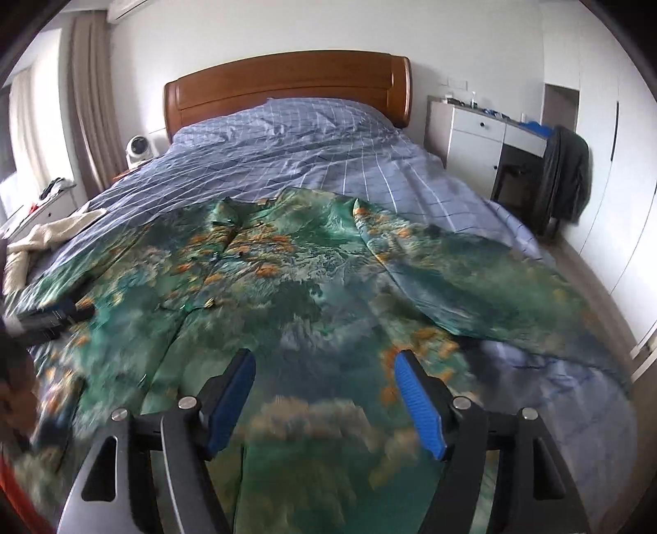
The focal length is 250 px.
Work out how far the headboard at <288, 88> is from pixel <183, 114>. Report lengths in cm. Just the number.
81.6
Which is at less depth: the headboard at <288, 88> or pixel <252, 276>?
pixel <252, 276>
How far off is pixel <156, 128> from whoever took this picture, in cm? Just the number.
153.4
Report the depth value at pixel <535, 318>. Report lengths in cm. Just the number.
20.5
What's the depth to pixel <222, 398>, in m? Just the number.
0.077
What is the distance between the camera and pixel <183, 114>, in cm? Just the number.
137.9
